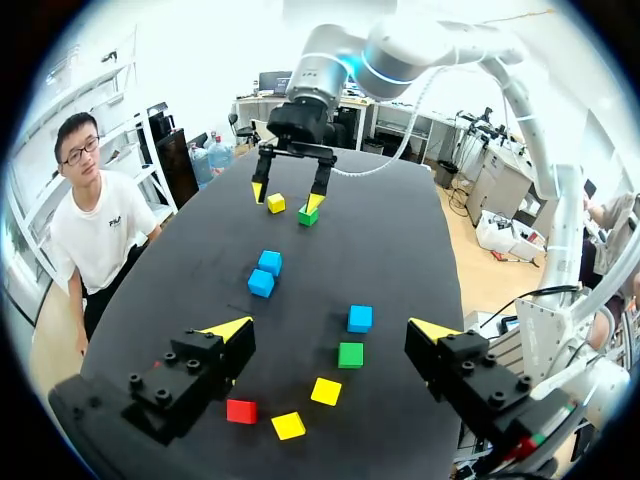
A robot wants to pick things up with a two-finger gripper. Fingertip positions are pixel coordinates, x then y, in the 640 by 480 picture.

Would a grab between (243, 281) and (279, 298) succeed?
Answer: Yes

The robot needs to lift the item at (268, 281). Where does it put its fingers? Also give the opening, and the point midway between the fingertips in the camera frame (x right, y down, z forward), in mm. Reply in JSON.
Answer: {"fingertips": [[244, 280], [283, 286]], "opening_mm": 69, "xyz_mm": [-108, 64, 328]}

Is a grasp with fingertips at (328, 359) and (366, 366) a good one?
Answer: Yes

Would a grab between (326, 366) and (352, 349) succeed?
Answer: No

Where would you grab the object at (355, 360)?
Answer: [[329, 357], [367, 357]]

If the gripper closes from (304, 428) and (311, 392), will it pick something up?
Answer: No

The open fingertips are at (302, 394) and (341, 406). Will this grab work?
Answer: Yes

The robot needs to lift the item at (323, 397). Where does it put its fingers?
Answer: [[305, 386], [344, 397]]

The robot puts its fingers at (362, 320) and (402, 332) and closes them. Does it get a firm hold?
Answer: No

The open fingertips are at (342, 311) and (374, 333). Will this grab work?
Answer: Yes

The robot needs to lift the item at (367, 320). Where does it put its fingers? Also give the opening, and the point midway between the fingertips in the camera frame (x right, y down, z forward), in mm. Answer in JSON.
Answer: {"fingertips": [[339, 319], [375, 323]], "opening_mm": 53, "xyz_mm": [41, 114, 293]}

